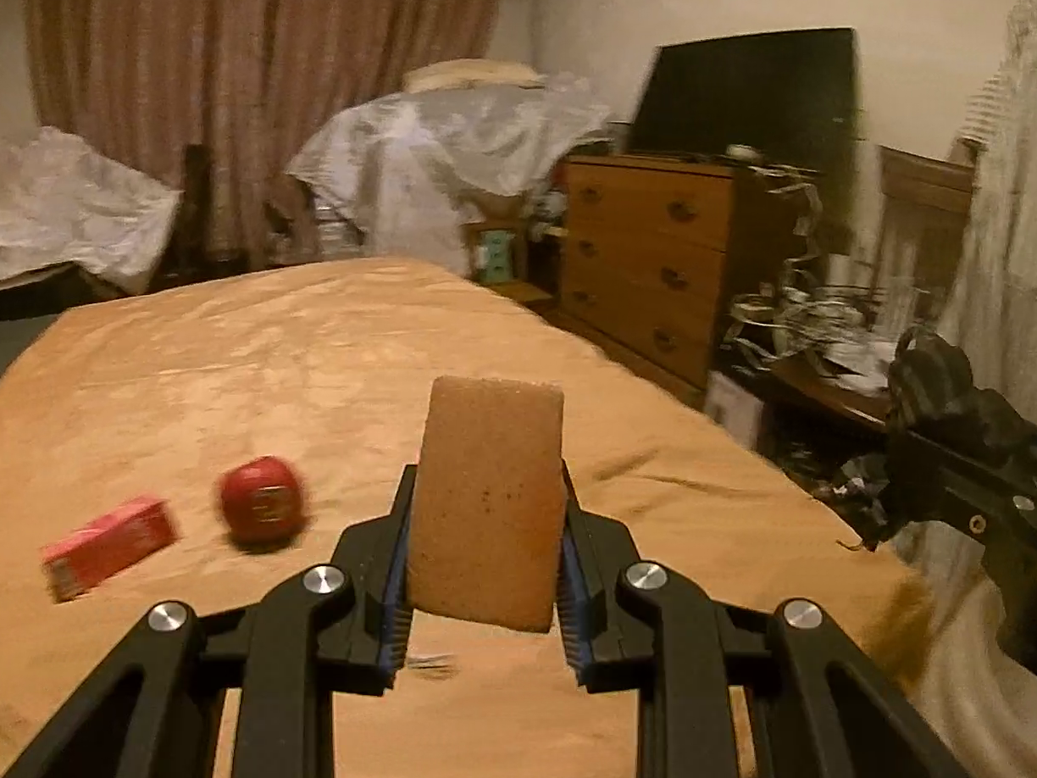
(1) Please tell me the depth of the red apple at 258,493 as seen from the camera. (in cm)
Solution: Approx. 36.1 centimetres
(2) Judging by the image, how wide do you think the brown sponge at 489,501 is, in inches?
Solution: Approx. 1.1 inches
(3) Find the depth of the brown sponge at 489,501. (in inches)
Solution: Approx. 3.6 inches
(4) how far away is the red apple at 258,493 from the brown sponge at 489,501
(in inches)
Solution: Approx. 13.1 inches
